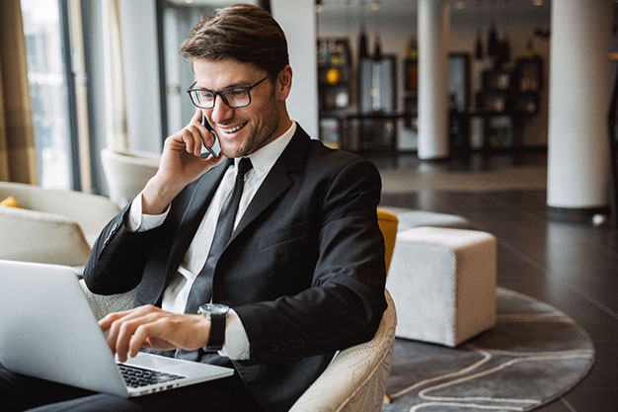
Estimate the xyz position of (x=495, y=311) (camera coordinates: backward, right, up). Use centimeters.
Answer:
(-399, 101, -57)

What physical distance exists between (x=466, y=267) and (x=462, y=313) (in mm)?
234

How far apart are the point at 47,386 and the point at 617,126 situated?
17.8m

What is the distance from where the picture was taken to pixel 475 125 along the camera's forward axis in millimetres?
19219

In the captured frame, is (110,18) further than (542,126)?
No

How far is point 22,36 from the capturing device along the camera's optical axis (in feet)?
16.7

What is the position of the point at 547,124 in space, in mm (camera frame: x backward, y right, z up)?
(-19156, 6202, 2106)

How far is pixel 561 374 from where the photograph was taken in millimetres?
3277

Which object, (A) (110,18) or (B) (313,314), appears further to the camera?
(A) (110,18)

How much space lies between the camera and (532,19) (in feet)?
59.9

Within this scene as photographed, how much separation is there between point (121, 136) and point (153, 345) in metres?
7.18

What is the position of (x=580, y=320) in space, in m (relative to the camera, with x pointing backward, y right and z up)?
(-4.12, 1.52, -0.64)

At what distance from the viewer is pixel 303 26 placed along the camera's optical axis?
771 cm

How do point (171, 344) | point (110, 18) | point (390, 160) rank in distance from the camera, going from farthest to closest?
point (390, 160)
point (110, 18)
point (171, 344)

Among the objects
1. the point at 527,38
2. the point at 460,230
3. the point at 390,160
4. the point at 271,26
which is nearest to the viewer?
the point at 271,26

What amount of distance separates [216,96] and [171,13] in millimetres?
7839

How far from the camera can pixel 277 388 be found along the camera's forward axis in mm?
1555

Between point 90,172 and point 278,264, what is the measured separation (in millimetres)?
7042

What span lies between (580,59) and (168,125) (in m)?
4.84

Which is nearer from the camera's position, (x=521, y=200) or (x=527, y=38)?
(x=521, y=200)

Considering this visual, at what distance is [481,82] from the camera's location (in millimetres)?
19281

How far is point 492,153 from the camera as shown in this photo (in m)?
17.8

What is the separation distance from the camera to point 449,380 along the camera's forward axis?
3244 millimetres
